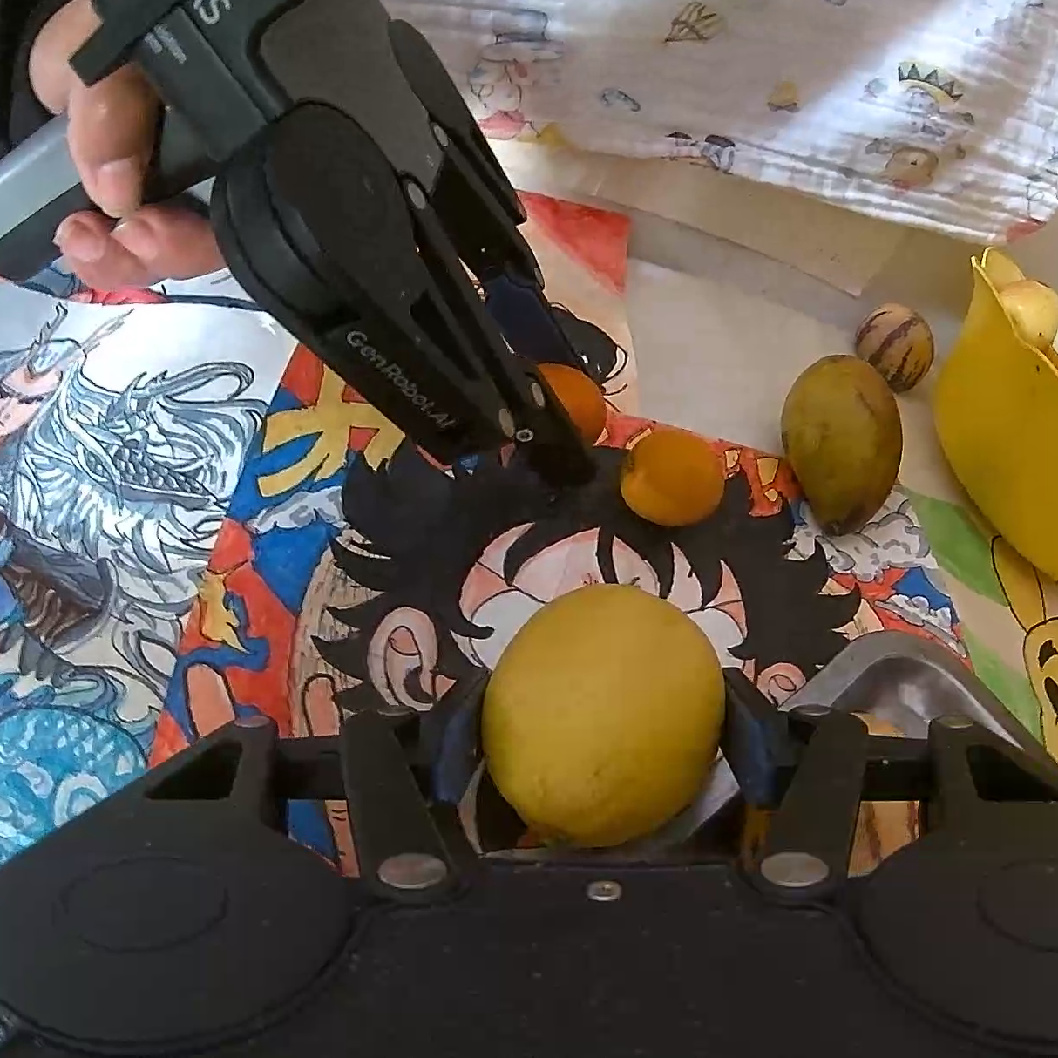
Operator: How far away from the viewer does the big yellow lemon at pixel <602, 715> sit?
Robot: Approximately 11 centimeters.
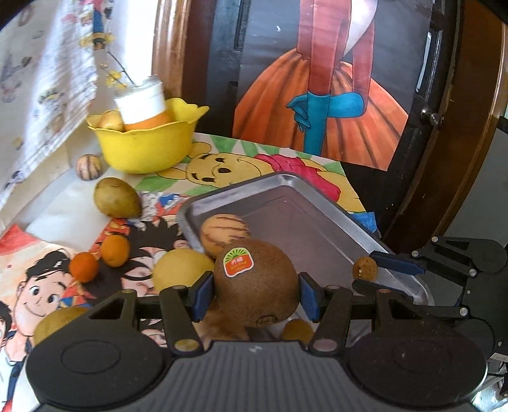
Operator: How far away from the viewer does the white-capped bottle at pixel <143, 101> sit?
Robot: Approximately 30 centimeters.
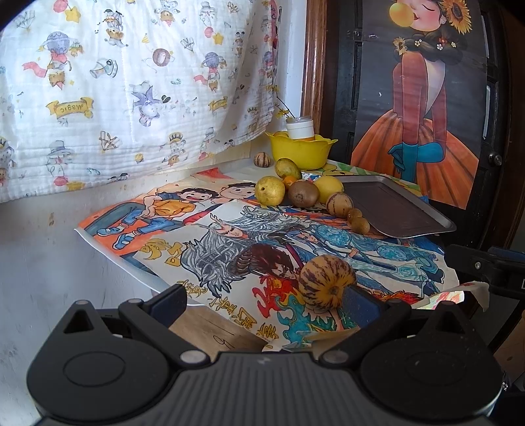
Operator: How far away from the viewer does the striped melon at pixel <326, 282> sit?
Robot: Approximately 20 centimeters.
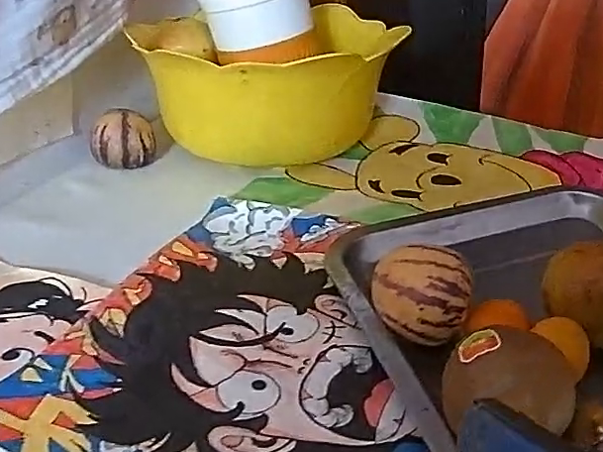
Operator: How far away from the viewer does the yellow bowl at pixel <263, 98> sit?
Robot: Approximately 50 centimeters.
